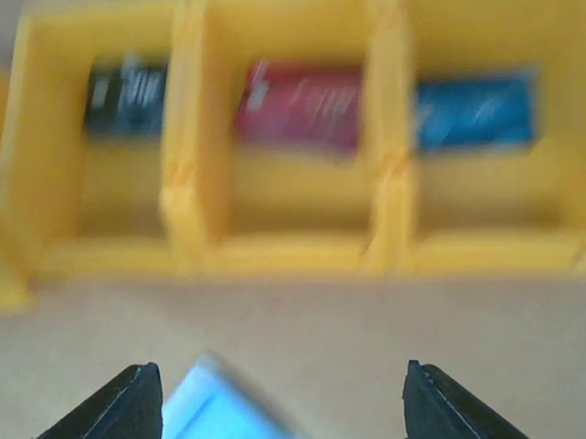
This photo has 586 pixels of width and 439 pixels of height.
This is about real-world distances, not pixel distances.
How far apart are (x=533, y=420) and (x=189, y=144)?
267mm

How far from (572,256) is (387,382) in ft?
0.440

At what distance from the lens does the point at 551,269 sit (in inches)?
11.02

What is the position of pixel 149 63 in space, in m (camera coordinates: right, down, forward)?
(-0.108, -0.117, 0.355)

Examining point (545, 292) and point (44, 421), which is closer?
point (545, 292)

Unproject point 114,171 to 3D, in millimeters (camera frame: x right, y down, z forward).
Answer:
(-138, -37, 365)

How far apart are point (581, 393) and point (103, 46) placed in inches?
15.24

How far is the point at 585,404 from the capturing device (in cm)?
29.2

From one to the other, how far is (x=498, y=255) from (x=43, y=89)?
1.041 feet

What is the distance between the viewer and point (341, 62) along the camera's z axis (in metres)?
0.348

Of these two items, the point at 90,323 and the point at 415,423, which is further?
the point at 90,323

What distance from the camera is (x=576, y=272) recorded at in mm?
278

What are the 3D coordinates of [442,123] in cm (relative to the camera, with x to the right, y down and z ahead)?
(10.3, -6.7, 33.4)

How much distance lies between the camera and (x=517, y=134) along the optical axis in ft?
1.071

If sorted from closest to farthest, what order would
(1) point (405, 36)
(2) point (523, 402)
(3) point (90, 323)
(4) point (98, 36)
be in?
(1) point (405, 36) < (2) point (523, 402) < (4) point (98, 36) < (3) point (90, 323)

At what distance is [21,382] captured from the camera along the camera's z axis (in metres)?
0.343

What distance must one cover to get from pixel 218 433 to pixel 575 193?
0.271 meters

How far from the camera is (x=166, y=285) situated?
34.3cm

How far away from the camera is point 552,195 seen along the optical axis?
0.317m

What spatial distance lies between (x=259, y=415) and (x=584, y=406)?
20.2cm

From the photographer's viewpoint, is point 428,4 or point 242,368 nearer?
point 428,4

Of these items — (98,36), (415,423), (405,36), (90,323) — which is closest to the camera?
(415,423)

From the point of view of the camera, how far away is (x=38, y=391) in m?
0.340
